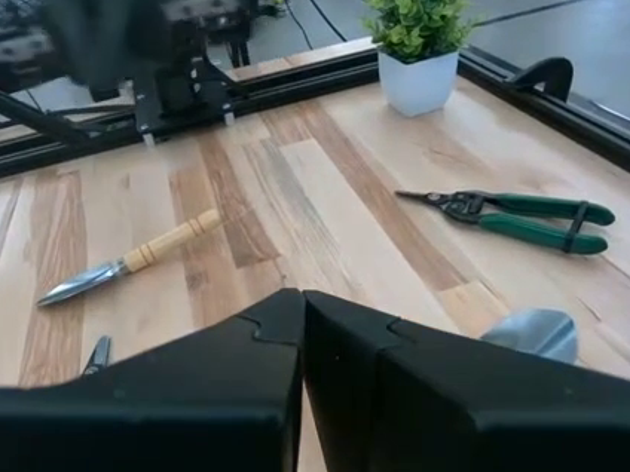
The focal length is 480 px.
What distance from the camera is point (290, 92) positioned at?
642 mm

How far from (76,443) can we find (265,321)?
42 millimetres

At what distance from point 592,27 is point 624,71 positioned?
0.590 meters

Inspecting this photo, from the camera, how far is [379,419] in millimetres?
68

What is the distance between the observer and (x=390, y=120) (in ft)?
1.899

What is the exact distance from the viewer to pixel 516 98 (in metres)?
0.571

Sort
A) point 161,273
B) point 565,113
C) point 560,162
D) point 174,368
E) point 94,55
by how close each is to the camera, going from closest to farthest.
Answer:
point 174,368, point 94,55, point 161,273, point 560,162, point 565,113

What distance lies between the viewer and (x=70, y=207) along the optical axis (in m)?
0.499

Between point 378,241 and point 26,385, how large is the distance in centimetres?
29.4

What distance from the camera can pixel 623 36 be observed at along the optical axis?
8.972ft

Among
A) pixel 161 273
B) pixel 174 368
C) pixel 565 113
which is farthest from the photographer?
pixel 565 113

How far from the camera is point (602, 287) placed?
1.188 feet

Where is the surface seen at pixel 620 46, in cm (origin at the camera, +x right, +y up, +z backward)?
(154.6, 97.0, -264.6)

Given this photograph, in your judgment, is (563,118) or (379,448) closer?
(379,448)

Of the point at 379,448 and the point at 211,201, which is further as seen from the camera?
the point at 211,201

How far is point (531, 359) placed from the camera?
0.211 ft

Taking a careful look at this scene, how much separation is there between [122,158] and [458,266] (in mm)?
410

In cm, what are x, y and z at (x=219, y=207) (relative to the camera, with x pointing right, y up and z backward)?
(-9.7, 2.9, -47.5)

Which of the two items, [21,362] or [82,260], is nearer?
[21,362]

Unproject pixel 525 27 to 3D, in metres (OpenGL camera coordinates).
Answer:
(1.221, 1.227, -2.971)

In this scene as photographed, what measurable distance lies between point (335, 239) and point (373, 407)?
355mm

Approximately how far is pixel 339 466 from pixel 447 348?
0.107 ft

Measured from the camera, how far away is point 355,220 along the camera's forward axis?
44.1 cm
